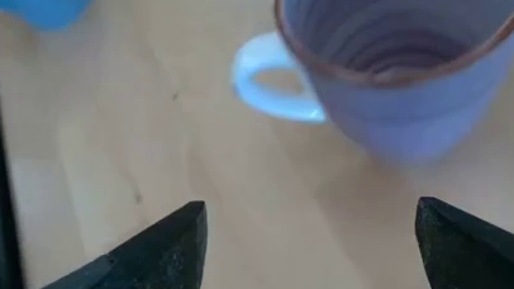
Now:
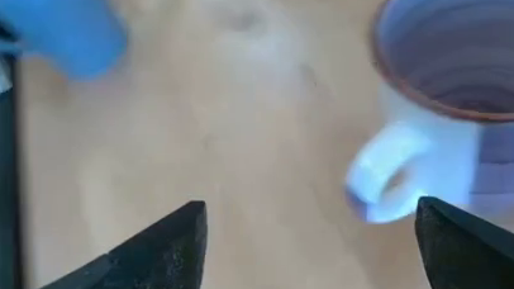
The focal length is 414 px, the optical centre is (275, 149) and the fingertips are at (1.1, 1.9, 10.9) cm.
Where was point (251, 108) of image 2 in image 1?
[218, 55]
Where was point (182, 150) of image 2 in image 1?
[151, 103]
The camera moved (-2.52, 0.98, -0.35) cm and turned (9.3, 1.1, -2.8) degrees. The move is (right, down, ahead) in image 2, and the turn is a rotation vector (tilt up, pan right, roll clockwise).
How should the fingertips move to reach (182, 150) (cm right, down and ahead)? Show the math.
In image 1: (151, 103)
Lens distortion: small
With the camera's turn undone = (151, 103) rotated by (-9.3, -1.1, 2.8) degrees = (144, 164)
Shift in x = 144 - 182 = -38 px
Pixels from centre = 144 - 275 = -131 px
Depth = (focal length * move right - pixels from centre * move ahead) / shift = (414 * (-2.52) - (-131) * (-0.35)) / (-38) = (-1043.28 - 45.85) / (-38) = -1089.13 / (-38) = 28.7 cm
Right of the camera = (x - centre x) * depth / focal length = (182 - 275) * 28.7 / 414 = -6.4 cm
Down from the camera = (y - centre y) * depth / focal length = (150 - 149) * 28.7 / 414 = 0.1 cm
From the fingertips = (right, down, depth) - fingertips = (-6.4, 0.1, 28.7) - (1.1, 1.9, 10.9) = (-7.5, -1.8, 17.8) cm
Is that point where the fingertips would close? no
